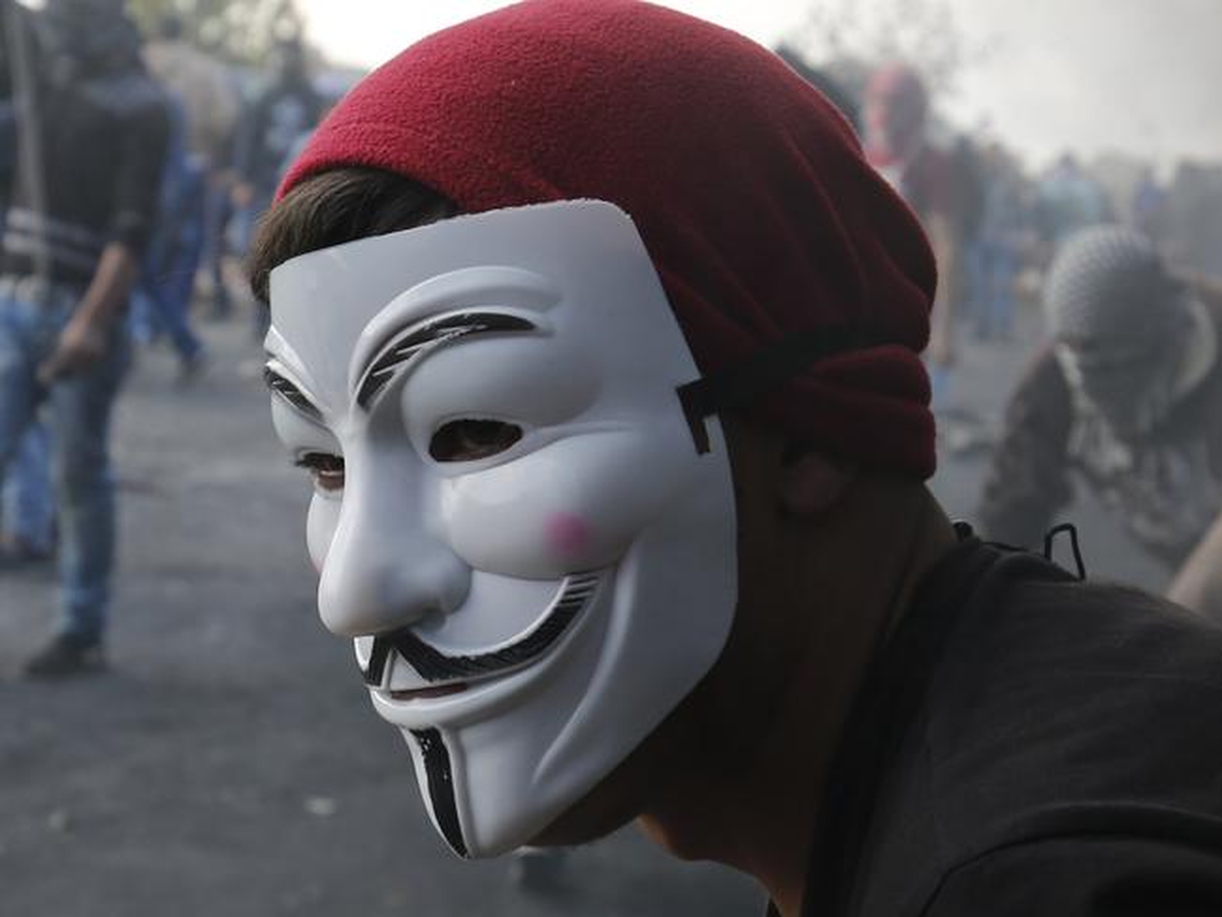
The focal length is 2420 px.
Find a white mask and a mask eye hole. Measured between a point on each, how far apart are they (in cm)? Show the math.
White mask: at (522, 518), depth: about 75.5 cm
Mask eye hole: at (473, 439), depth: about 77.6 cm
Offset in the image plane: about 3.0 cm
Depth offset = 77.6 - 75.5 = 2.1 cm
Total distance = sqrt(offset in the image plane^2 + depth offset^2) = sqrt(3.0^2 + 2.1^2) = 3.7 cm
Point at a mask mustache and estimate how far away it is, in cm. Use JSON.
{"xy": [492, 658], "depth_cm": 76.0}
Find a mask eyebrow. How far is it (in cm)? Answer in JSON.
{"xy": [428, 343], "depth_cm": 76.0}
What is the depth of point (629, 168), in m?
0.752
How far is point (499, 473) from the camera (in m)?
0.763
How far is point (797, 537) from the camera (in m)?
0.785
